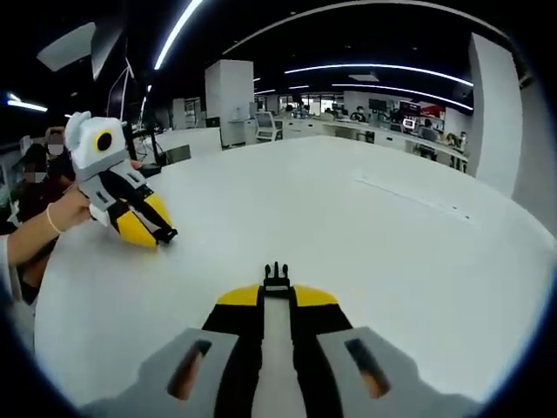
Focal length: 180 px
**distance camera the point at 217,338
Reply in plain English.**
The z-distance from the camera to the point at 217,338 is 51 mm.

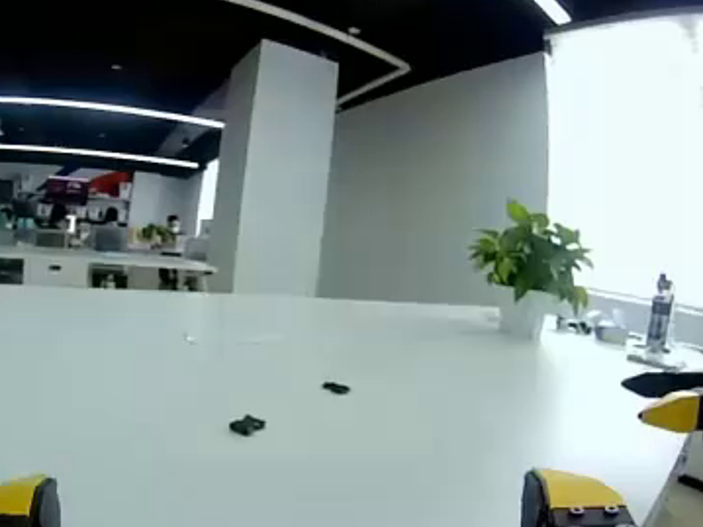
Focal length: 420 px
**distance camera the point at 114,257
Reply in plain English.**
The z-distance from the camera to the point at 114,257 is 2542 mm.

